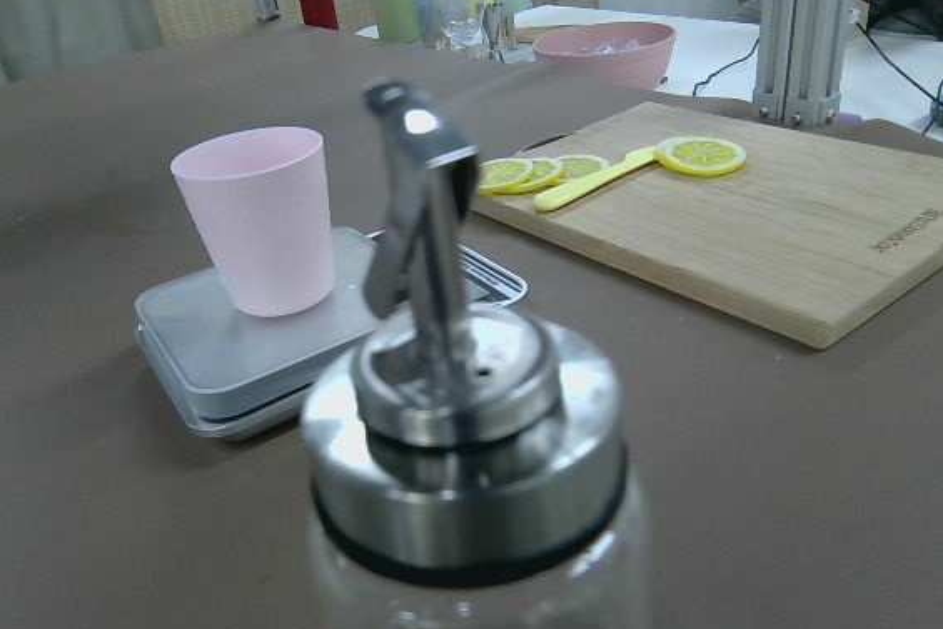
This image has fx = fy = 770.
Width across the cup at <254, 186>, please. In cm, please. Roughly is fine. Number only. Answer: 7
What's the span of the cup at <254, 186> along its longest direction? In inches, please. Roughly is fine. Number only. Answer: 4
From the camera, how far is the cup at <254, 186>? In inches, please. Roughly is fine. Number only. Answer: 14
